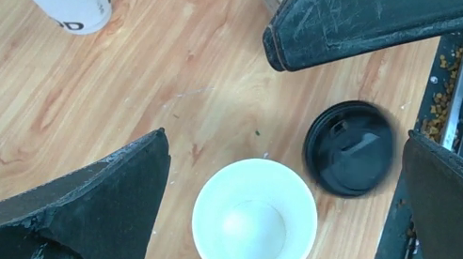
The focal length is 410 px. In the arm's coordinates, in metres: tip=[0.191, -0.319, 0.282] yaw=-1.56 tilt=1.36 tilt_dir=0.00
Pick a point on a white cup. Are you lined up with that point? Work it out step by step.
White cup: pixel (256, 216)
Spot straight below the gripper: (285, 140)
Gap right in the image ~ -0.012 m
Gap up in the image ~ 0.018 m (measured in the arm's xy plane; from this camera angle, the point appears below the landing spot)
Image right, in the arm's axes = (cos(yaw), sin(yaw)) = (cos(-1.56), sin(-1.56)) = (0.011, -1.000)
Image up, in the arm's axes = (-sin(yaw), cos(yaw)) = (1.000, 0.011)
Move = gap right * image right + gap up * image up = -0.012 * (0.011, -1.000) + 0.018 * (1.000, 0.011) = (0.018, 0.012) m
Goal = tip + move = (0.191, -0.319) + (0.018, 0.012) = (0.209, -0.307) m
Length of the move = sqrt(0.018**2 + 0.012**2) = 0.022 m
Lined up (within 0.02 m)? 0.022 >= 0.02, so no
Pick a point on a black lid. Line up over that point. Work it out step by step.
Black lid: pixel (347, 150)
Spot straight below the gripper: (285, 140)
Gap right in the image ~ 0.077 m
Gap up in the image ~ 0.080 m (measured in the arm's xy plane; from this camera angle, the point appears below the landing spot)
Image right, in the arm's axes = (cos(yaw), sin(yaw)) = (cos(-1.56), sin(-1.56)) = (0.011, -1.000)
Image up, in the arm's axes = (-sin(yaw), cos(yaw)) = (1.000, 0.011)
Move = gap right * image right + gap up * image up = 0.077 * (0.011, -1.000) + 0.080 * (1.000, 0.011) = (0.081, -0.076) m
Goal = tip + move = (0.191, -0.319) + (0.081, -0.076) = (0.272, -0.395) m
Length of the move = sqrt(0.081**2 + (-0.076)**2) = 0.111 m
Lined up to begin with (within 0.02 m)? 0.111 >= 0.02, so no
